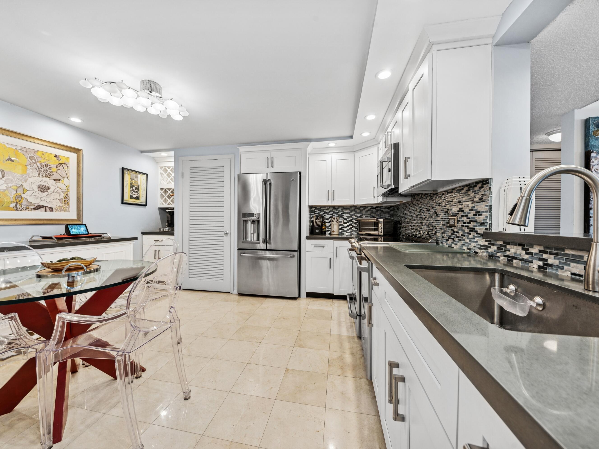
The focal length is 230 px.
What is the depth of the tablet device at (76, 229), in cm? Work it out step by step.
Opposite edges: (64, 230), (87, 229)
True span ≈ 26.1 cm
Span in the image = √((87 − 64)² + (230 − 229)²) = 23 px
Depth = focal length × true span / span in the image = 230 × 26.1 / 23 = 261.0 cm
